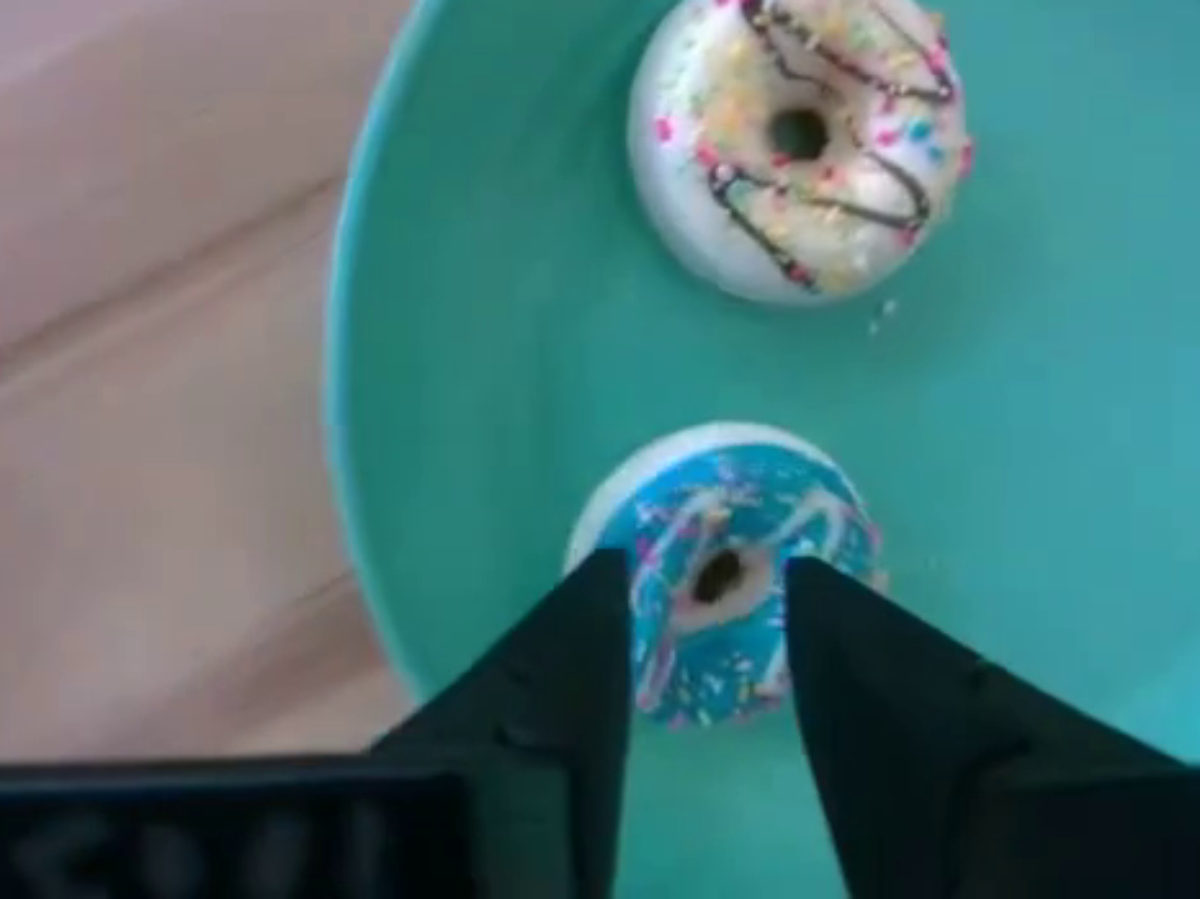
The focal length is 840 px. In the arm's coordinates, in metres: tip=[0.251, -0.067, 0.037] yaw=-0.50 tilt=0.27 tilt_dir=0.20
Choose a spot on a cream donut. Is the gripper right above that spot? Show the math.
Cream donut: at (804, 132)
Going straight down, the gripper lands at: (703, 570)
Offset right in the image ≈ 0.015 m
Offset up in the image ≈ 0.061 m
Image right, in the arm's axes = (cos(yaw), sin(yaw)) = (cos(-0.50), sin(-0.50)) = (0.878, -0.479)
Image up, in the arm's axes = (-sin(yaw), cos(yaw)) = (0.479, 0.878)
Move = offset right × image right + offset up × image up = 0.015 × (0.878, -0.479) + 0.061 × (0.479, 0.878) = (0.042, 0.046) m
Target = tip + move = (0.251, -0.067) + (0.042, 0.046) = (0.293, -0.021) m
Distance to move = √(0.042² + 0.046²) = 0.062 m
Lined up (within 0.02 m)? 0.062 ≥ 0.02, so no
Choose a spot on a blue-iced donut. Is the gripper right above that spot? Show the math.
Blue-iced donut: at (719, 544)
Going straight down, the gripper lands at: (703, 570)
Offset right in the image ≈ 0.003 m
Offset up in the image ≈ 0.004 m
Image right, in the arm's axes = (cos(yaw), sin(yaw)) = (cos(-0.50), sin(-0.50)) = (0.878, -0.479)
Image up, in the arm's axes = (-sin(yaw), cos(yaw)) = (0.479, 0.878)
Move = offset right × image right + offset up × image up = 0.003 × (0.878, -0.479) + 0.004 × (0.479, 0.878) = (0.005, 0.002) m
Target = tip + move = (0.251, -0.067) + (0.005, 0.002) = (0.256, -0.065) m
Distance to move = √(0.005² + 0.002²) = 0.005 m
Lined up (within 0.02 m)? 0.005 < 0.02, so yes
